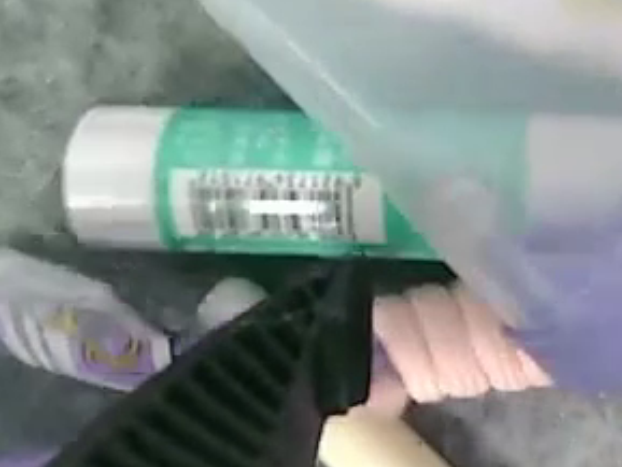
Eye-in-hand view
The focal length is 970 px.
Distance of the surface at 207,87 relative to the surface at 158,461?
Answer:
Between the surface at 158,461 and the surface at 207,87, the distance is 6.8 cm.
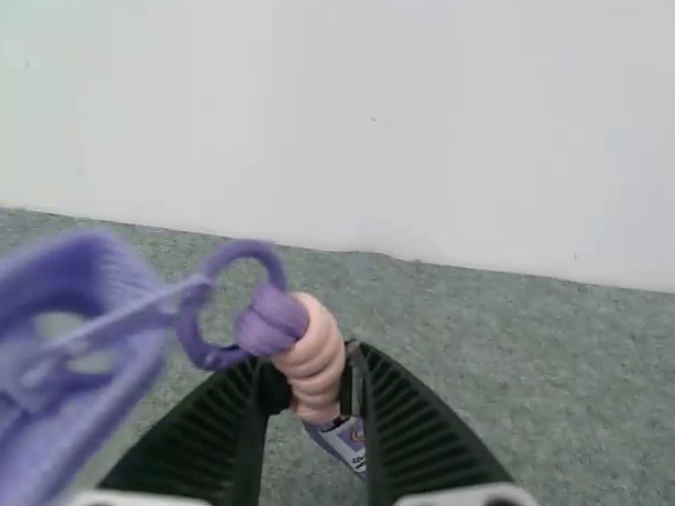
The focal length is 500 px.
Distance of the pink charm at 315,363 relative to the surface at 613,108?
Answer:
Between the surface at 613,108 and the pink charm at 315,363, the distance is 38.9 cm.
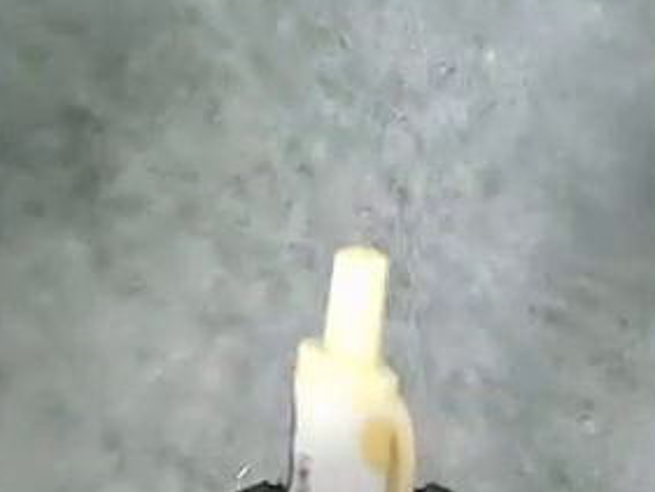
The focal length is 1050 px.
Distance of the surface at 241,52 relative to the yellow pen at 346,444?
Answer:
Between the yellow pen at 346,444 and the surface at 241,52, the distance is 9.9 cm.
